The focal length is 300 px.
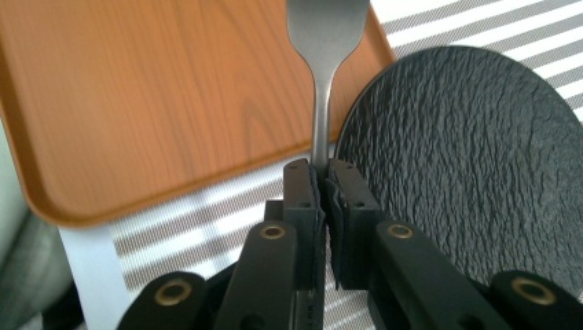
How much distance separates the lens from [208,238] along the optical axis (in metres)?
0.204

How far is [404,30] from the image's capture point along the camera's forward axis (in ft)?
0.824

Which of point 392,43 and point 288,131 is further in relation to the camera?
point 392,43

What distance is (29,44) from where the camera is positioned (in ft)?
0.681

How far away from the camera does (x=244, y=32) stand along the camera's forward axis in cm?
23.0

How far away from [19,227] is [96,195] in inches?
4.37

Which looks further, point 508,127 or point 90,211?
point 508,127

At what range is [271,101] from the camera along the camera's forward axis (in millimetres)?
224

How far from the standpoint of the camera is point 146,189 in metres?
0.203

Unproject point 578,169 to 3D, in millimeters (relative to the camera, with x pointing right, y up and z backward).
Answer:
(222, -4, -229)

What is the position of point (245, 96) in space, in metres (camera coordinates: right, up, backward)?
(-0.034, 0.050, -0.222)

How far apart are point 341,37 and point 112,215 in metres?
0.178

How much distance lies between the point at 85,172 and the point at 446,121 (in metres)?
0.259

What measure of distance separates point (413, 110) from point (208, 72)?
0.154 meters

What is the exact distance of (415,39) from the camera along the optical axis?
25.1 centimetres

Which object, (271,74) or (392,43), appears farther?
(392,43)

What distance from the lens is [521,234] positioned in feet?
0.735

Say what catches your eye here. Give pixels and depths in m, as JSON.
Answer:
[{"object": "black plate", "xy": [473, 165], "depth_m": 0.226}, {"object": "tray", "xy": [157, 90], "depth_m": 0.215}]
